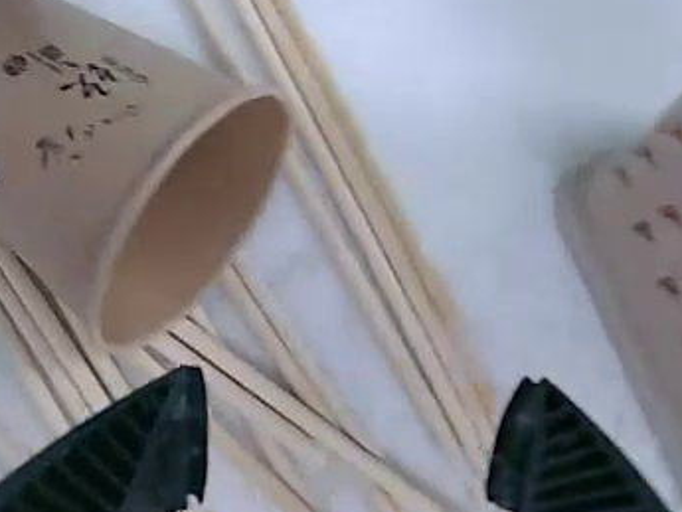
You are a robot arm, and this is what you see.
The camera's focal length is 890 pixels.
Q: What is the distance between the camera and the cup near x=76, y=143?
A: About 17.5cm
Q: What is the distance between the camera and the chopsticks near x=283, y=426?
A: About 24.5cm
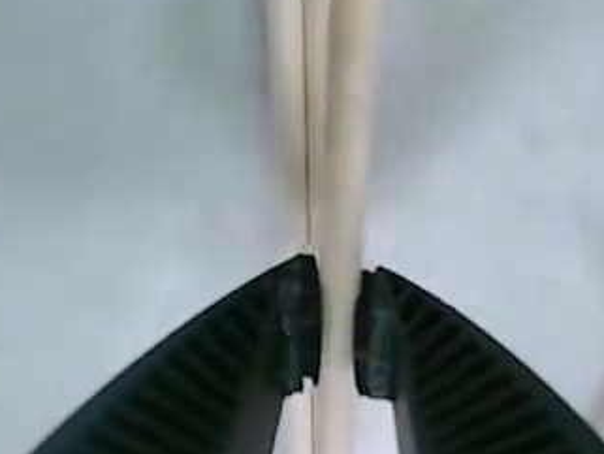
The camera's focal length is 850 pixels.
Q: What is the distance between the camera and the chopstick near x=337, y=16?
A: About 11.9cm
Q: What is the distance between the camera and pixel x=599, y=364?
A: About 14.8cm
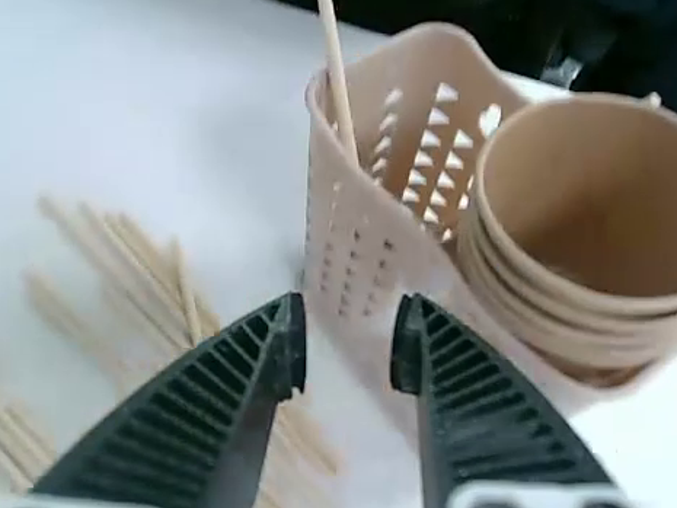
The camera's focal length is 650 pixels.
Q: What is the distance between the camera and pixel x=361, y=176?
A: About 21.6cm
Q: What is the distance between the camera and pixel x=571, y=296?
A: About 16.5cm
